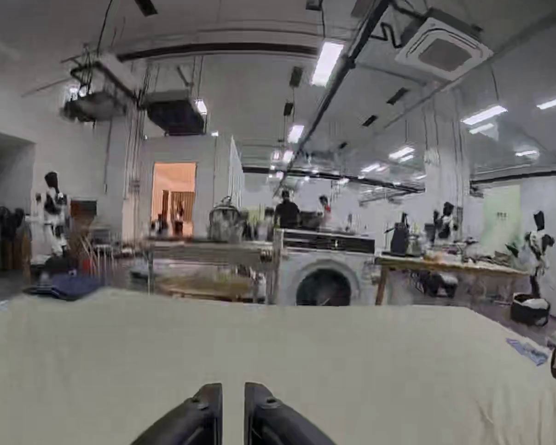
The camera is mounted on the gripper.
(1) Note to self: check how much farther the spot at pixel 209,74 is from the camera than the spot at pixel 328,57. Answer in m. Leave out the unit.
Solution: 3.14
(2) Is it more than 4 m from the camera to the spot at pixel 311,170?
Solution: yes
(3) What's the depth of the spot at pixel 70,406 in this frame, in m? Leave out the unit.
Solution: 0.24
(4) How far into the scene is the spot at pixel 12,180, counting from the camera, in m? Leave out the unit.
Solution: 3.15
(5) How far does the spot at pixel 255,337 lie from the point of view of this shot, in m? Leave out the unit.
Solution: 0.66
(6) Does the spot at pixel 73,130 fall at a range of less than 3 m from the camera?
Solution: no
